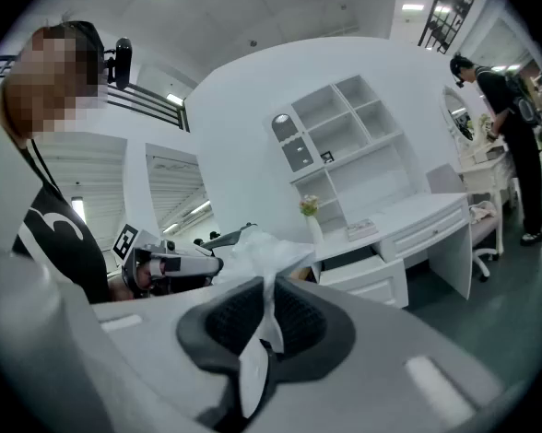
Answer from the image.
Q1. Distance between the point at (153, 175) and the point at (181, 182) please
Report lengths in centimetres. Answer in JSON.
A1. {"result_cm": 73.0}

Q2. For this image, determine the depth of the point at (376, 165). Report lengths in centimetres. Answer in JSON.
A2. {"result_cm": 102.9}

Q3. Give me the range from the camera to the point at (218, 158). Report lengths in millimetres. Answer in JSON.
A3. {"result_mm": 1668}

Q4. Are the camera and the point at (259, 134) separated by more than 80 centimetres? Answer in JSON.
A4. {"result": true}

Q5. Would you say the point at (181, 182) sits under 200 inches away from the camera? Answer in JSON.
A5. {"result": true}

